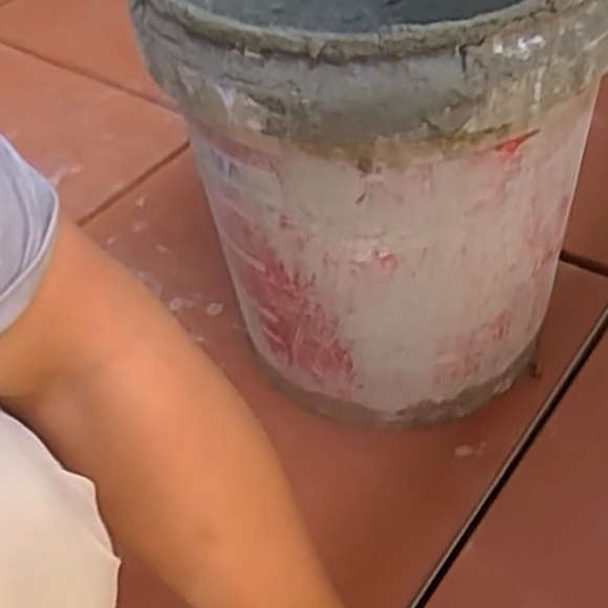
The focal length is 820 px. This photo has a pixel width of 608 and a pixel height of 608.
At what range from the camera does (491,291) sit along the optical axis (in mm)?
535

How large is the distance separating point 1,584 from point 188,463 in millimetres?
109

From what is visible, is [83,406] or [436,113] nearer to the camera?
[83,406]

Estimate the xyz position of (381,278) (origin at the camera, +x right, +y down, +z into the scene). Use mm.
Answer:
(48, -16, 507)

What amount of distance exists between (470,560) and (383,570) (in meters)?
0.06

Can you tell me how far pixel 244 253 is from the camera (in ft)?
1.82

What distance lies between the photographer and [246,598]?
0.35 meters

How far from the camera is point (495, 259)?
0.51m

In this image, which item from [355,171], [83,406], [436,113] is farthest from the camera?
[355,171]

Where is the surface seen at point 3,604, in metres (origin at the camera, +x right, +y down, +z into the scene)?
(-0.086, 0.086, 0.235)

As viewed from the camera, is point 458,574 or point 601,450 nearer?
point 458,574

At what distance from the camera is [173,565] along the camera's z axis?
0.35 meters

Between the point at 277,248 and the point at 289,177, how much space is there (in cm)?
6.7

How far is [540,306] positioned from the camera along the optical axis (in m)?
0.60

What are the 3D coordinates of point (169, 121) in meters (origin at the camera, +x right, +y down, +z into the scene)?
(-0.160, -0.217, 0.981)

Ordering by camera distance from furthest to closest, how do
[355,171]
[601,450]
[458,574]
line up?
[601,450] > [458,574] > [355,171]

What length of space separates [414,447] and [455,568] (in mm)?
104

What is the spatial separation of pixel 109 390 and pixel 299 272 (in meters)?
0.22

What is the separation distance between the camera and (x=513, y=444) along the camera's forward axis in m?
0.62

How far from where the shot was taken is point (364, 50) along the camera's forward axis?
38.6cm

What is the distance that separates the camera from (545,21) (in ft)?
1.28

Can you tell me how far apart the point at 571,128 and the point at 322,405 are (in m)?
0.29
